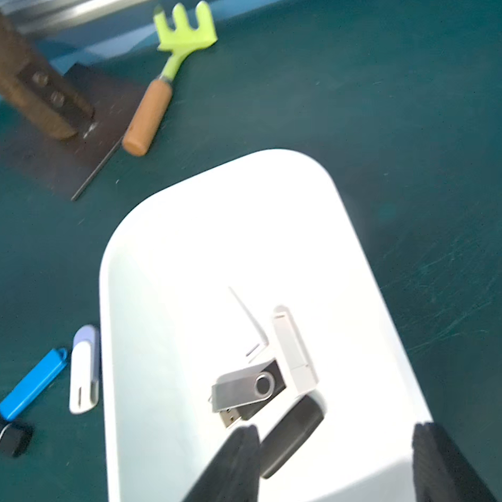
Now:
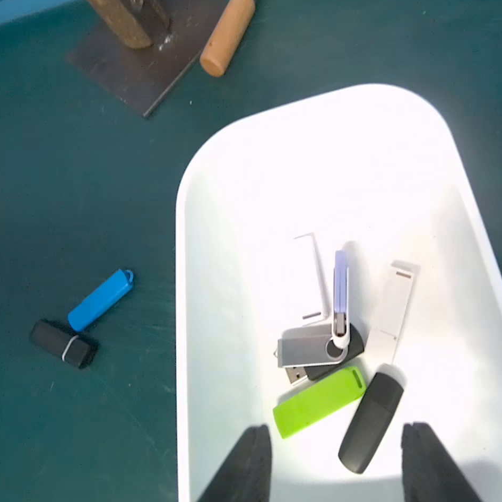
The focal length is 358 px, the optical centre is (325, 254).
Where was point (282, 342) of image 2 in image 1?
[216, 387]
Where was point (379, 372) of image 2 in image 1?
[303, 399]
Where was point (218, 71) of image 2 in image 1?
[141, 151]
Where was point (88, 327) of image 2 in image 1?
[21, 413]
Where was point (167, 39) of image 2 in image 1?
[92, 127]
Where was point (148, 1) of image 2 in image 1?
[69, 97]
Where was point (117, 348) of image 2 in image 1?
[53, 429]
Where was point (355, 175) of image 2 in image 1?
[269, 227]
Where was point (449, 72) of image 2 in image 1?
[341, 130]
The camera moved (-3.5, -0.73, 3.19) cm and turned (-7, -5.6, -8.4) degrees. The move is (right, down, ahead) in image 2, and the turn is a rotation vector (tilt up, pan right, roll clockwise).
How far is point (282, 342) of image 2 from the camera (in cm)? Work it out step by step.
In image 1: (216, 387)
Lens distortion: small, but non-square pixels can throw off triangulation
Estimated depth ≈ 24.3 cm
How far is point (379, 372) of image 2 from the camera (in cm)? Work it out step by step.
In image 1: (303, 399)
Lens distortion: small, but non-square pixels can throw off triangulation
Estimated depth ≈ 22.7 cm
